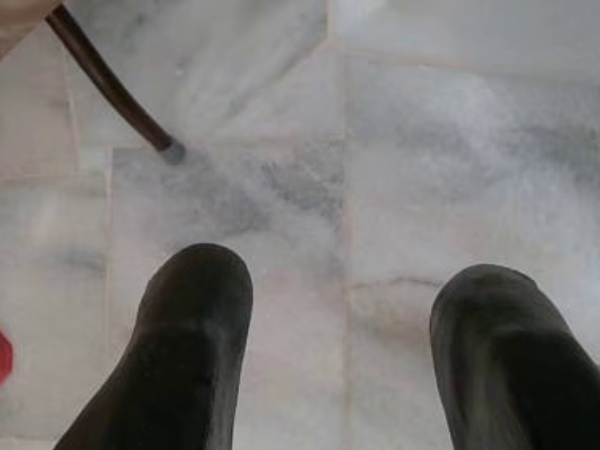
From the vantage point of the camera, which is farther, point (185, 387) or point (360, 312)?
point (360, 312)

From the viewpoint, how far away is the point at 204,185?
2.295 ft

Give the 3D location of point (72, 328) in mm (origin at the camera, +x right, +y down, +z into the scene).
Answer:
(-260, 119, 721)

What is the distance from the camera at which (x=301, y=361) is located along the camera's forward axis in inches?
26.08

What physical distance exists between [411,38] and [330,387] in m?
0.367

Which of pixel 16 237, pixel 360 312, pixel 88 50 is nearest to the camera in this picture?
pixel 88 50

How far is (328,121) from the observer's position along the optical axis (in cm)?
67.8

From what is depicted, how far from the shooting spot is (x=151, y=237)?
708mm

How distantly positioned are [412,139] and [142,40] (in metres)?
0.319

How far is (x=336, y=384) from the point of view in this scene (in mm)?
653

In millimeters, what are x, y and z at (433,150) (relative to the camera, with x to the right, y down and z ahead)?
(134, -74, 655)

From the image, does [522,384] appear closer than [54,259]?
Yes

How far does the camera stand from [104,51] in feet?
2.406

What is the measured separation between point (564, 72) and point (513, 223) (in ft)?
0.509

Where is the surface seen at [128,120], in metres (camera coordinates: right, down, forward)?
(-0.168, -0.101, 0.629)

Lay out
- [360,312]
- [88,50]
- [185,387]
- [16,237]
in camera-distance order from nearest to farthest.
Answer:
[185,387] < [88,50] < [360,312] < [16,237]

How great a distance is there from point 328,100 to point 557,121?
0.748 ft

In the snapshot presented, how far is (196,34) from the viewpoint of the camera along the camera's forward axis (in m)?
0.714

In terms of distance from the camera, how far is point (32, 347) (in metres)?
0.730

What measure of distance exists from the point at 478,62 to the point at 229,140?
0.267m

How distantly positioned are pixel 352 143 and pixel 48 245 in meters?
0.365

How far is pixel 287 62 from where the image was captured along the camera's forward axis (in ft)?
2.269

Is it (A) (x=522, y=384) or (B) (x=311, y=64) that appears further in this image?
(B) (x=311, y=64)
